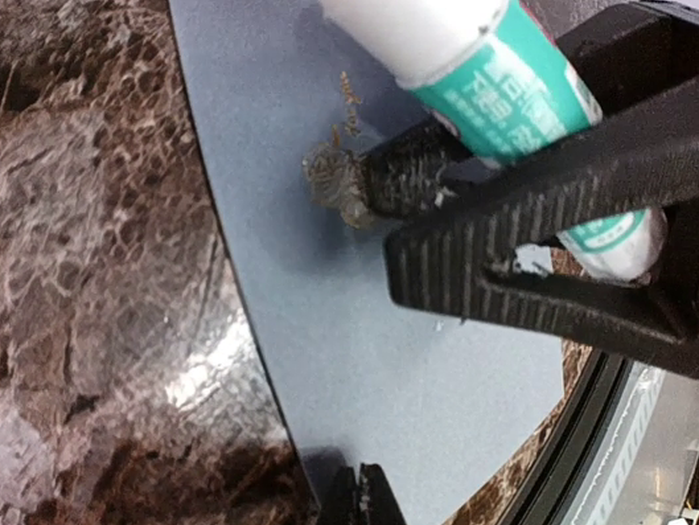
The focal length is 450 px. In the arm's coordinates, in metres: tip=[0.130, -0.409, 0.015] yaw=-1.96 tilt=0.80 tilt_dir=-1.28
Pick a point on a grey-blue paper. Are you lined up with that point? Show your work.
Grey-blue paper: at (423, 396)
Going straight down, the gripper lands at: (349, 477)
Error right in the image: about 0.024 m
Error up in the image: about 0.015 m
Image right, in the arm's axes = (cos(yaw), sin(yaw)) = (cos(-1.96), sin(-1.96)) = (-0.379, -0.925)
Image up, in the arm's axes = (-sin(yaw), cos(yaw)) = (0.925, -0.379)
Move = error right * image right + error up * image up = 0.024 * (-0.379, -0.925) + 0.015 * (0.925, -0.379) = (0.005, -0.028) m
New position = tip + move = (0.130, -0.409) + (0.005, -0.028) = (0.135, -0.437) m
Distance to move = sqrt(0.005^2 + (-0.028)^2) = 0.028 m
Lined up (within 0.02 m)? 0.028 >= 0.02, so no
